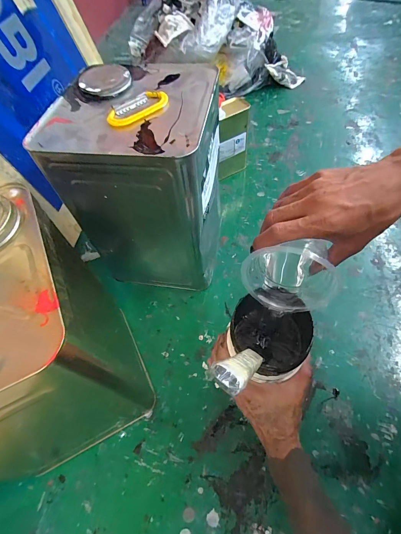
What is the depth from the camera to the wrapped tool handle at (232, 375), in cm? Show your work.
Opposite edges: (251, 349), (220, 387)
Actual size across the line of sight ≈ 4.7 cm
Size in the image = √((251 - 220)² + (387 - 349)²) = 49 px
Focal length ≈ 270 px
Distance = focal length · actual size / size in the image = 270 · 4.7 / 49 = 25.9 cm
